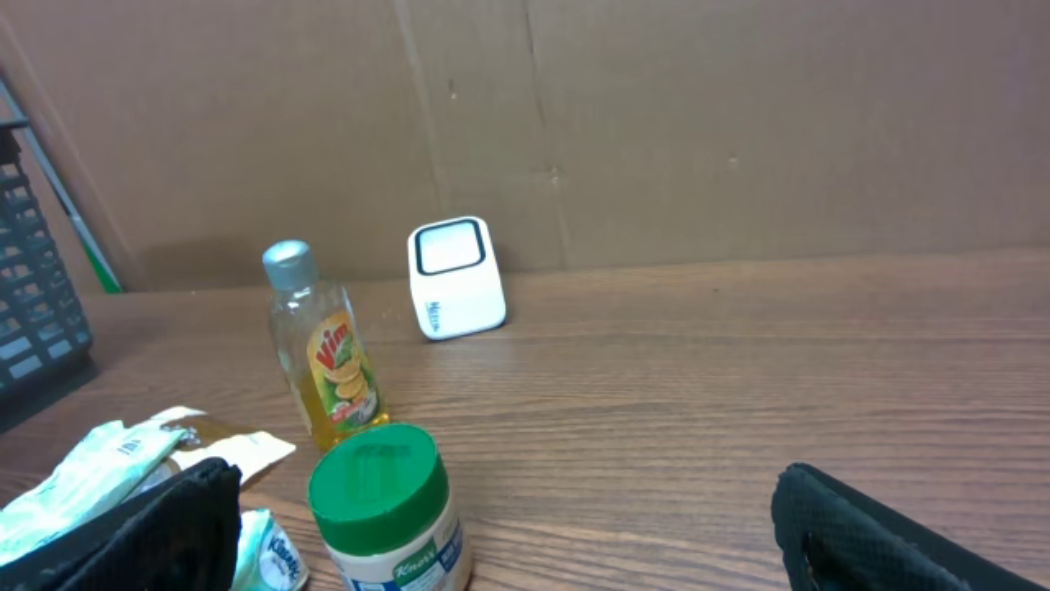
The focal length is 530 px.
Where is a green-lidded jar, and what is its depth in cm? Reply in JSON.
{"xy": [381, 493], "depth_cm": 24.9}
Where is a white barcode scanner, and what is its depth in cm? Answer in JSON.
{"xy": [453, 271], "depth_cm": 53.5}
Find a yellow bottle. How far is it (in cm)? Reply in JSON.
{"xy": [322, 355], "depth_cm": 36.9}
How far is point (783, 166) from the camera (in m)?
0.53
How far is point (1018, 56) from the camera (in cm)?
43.8
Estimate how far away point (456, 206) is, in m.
0.67
